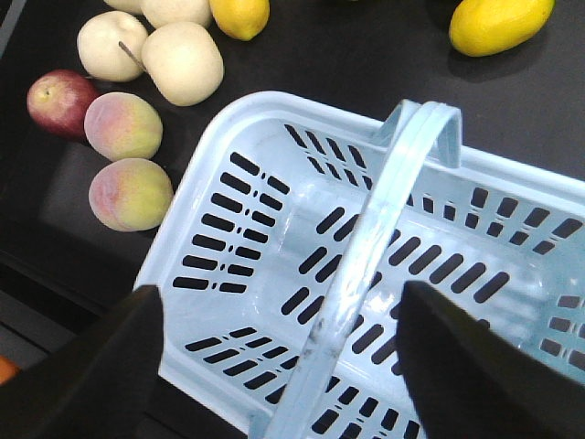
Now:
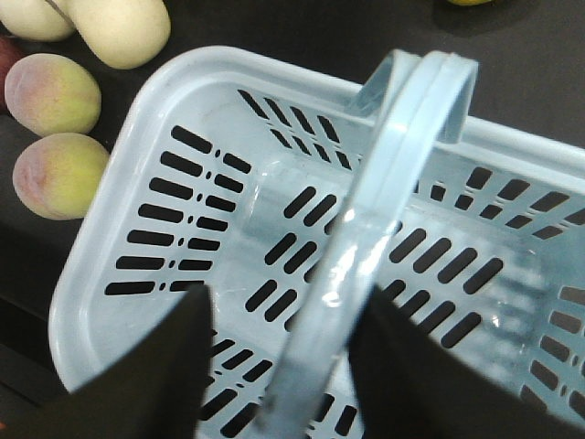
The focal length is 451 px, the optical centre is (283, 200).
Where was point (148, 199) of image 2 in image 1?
[209, 210]
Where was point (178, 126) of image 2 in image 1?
[235, 152]
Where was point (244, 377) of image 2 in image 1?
[281, 365]
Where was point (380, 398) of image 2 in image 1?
on the gripper
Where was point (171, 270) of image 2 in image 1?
[222, 272]
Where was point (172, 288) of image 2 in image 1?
[221, 288]
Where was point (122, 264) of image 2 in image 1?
[186, 262]
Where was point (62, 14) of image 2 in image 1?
[136, 60]
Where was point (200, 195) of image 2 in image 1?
[248, 210]
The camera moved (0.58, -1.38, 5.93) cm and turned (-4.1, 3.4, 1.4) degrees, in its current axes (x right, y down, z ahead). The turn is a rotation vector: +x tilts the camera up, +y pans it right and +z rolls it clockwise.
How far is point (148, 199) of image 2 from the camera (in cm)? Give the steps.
In image 1: (209, 210)
Lens distortion: small
Without the rotation = (209, 210) rotated by (4.1, -3.4, -1.4) degrees = (181, 180)
Disparity in x = 181 - 148 = 33 px
Pixels from centre = 181 - 283 = -102 px
Depth = (focal length * move right - pixels from centre * move ahead) / disparity = (451 * 0.58 - (-102) * 5.93) / 33 = (261.58 - (-604.86)) / 33 = 866.44 / 33 = 26.3 cm
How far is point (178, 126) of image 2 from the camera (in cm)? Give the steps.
In image 1: (235, 152)
Lens distortion: small
Without the rotation = (235, 152) rotated by (4.1, -3.4, -1.4) degrees = (206, 120)
Disparity in x = 206 - 178 = 28 px
Pixels from centre = 206 - 283 = -77 px
Depth = (focal length * move right - pixels from centre * move ahead) / disparity = (451 * 0.58 - (-77) * 5.93) / 28 = (261.58 - (-456.61)) / 28 = 718.19 / 28 = 25.6 cm
